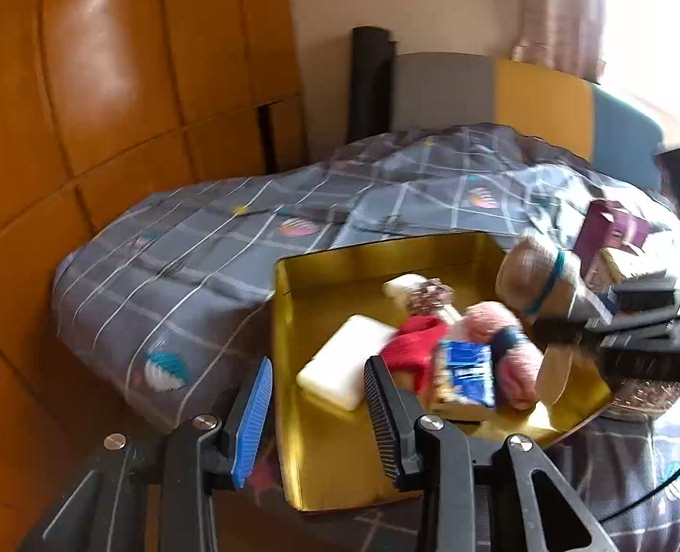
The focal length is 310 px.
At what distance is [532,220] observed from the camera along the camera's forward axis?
19.27 inches

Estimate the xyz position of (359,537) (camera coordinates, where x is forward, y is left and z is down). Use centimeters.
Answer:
(17.5, -2.0, 20.4)

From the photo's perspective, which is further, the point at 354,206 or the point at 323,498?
the point at 354,206

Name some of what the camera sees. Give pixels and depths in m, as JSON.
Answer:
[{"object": "white block", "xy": [344, 368], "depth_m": 0.265}, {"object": "headboard", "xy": [499, 92], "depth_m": 0.811}, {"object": "red cloth", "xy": [414, 348], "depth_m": 0.245}, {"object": "blue tissue pack", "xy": [467, 373], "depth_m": 0.234}, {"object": "grey checked quilt", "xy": [204, 262], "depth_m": 0.447}, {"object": "glove", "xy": [537, 283], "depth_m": 0.170}]

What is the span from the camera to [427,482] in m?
0.064

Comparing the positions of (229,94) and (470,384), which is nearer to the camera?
(470,384)

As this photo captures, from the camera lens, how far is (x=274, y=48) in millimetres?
1023

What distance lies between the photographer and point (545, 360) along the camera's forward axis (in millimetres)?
178

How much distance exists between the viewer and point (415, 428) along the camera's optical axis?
7.7 centimetres

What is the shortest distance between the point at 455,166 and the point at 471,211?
19.7cm

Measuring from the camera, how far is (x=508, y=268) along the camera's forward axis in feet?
0.601

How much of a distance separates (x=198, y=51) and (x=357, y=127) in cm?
67.1

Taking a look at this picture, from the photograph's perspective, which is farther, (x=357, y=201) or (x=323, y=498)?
(x=357, y=201)

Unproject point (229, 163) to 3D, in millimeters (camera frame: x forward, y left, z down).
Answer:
(988, 386, -400)

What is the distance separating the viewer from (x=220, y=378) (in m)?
0.283

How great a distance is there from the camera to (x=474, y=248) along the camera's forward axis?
0.387m

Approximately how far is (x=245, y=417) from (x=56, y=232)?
0.729m

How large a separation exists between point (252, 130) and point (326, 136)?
0.472 meters
